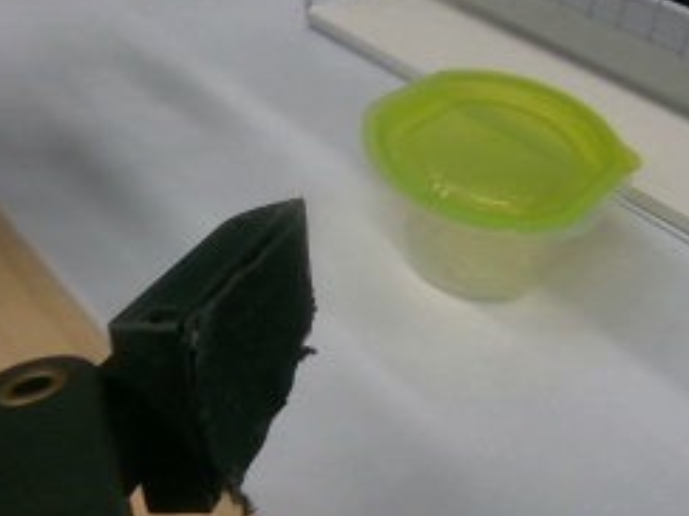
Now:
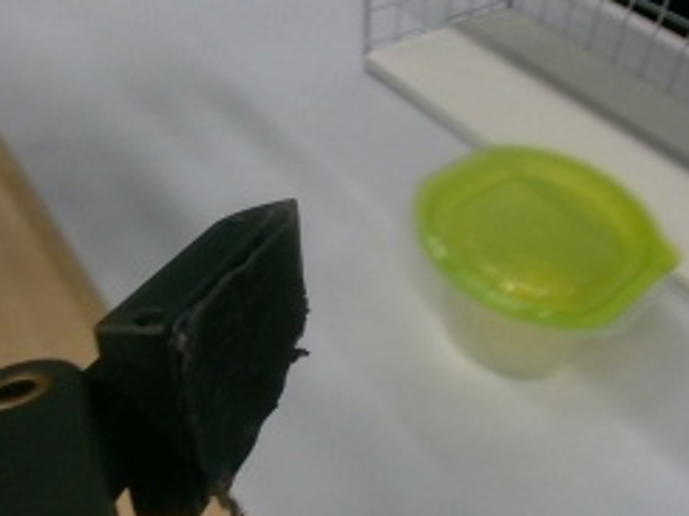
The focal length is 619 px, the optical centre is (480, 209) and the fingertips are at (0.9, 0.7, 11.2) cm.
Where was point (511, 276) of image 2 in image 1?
[469, 191]
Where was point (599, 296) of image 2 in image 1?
[560, 200]
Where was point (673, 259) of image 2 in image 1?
[632, 163]
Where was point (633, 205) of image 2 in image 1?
[590, 119]
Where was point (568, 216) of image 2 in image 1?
[524, 133]
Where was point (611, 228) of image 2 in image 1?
[567, 139]
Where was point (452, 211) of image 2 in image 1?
[404, 134]
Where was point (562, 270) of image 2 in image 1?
[521, 180]
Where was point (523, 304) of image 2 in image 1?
[483, 214]
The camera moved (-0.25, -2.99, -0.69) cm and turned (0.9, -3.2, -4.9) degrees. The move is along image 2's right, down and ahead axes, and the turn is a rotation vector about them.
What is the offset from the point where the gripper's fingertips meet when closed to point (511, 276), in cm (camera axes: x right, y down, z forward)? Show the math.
Same point in image 1: (469, 191)
Lens distortion: small
Corrected for the turn = (469, 191) rotated by (-0.9, 3.2, 4.9) degrees = (505, 201)
Parallax in y = 201 - 276 = -75 px
Pixels from centre = 201 - 209 = -8 px
Depth = (focal length * move down - pixels from centre * move ahead) / parallax = (619 * (-2.99) - (-8) * (-0.69)) / (-75) = (-1850.81 - 5.52) / (-75) = -1856.33 / (-75) = 24.8 cm
Right of the camera = (x - centre x) * depth / focal length = (511 - 480) * 24.8 / 619 = 1.2 cm
Down from the camera = (y - centre y) * depth / focal length = (276 - 209) * 24.8 / 619 = 2.7 cm
From the fingertips = (right, down, depth) - fingertips = (1.2, 2.7, 24.8) - (0.9, 0.7, 11.2) = (0.3, 2.0, 13.6) cm
Between the fingers? no
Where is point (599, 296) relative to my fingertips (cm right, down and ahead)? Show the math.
Same point in image 1: (560, 200)
Lens distortion: small
Corrected for the turn = (560, 200) rotated by (-0.9, 3.2, 4.9) degrees = (595, 218)
Parallax in y = 218 - 296 = -78 px
Pixels from centre = 218 - 209 = 9 px
Depth = (focal length * move down - pixels from centre * move ahead) / parallax = (619 * (-2.99) - 9 * (-0.69)) / (-78) = (-1850.81 - (-6.21)) / (-78) = -1844.6 / (-78) = 23.6 cm
Right of the camera = (x - centre x) * depth / focal length = (599 - 480) * 23.6 / 619 = 4.5 cm
Down from the camera = (y - centre y) * depth / focal length = (296 - 209) * 23.6 / 619 = 3.3 cm
From the fingertips = (right, down, depth) - fingertips = (4.5, 3.3, 23.6) - (0.9, 0.7, 11.2) = (3.6, 2.6, 12.4) cm
Between the fingers? no
